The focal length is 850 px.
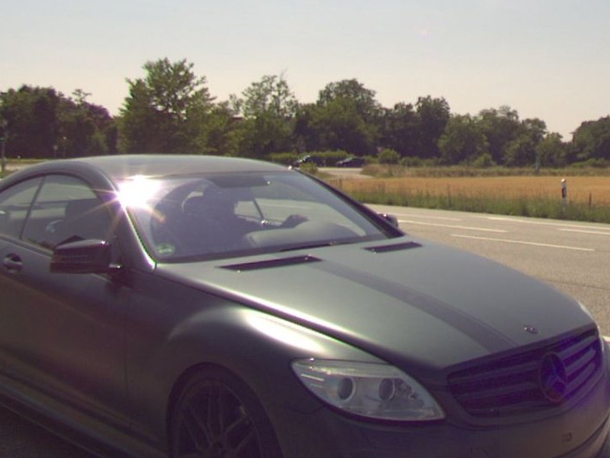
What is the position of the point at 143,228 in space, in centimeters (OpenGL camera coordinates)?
(-112, 2, -633)

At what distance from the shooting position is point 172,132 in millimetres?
51901

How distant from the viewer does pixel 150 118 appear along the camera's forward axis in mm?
52291

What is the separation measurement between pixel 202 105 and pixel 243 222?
4885 cm

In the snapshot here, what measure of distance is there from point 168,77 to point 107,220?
48.3 meters

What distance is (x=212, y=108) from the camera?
55.5 m

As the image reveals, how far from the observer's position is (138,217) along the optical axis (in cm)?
632

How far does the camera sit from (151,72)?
5458 cm

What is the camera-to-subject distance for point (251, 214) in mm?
5844

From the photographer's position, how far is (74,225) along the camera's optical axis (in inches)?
243

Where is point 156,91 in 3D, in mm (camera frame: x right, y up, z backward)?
(-8911, 8329, -53567)

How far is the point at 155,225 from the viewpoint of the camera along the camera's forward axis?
21.0ft

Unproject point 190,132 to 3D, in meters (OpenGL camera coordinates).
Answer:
(-7.12, 6.13, -55.73)

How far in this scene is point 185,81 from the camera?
53.5 metres
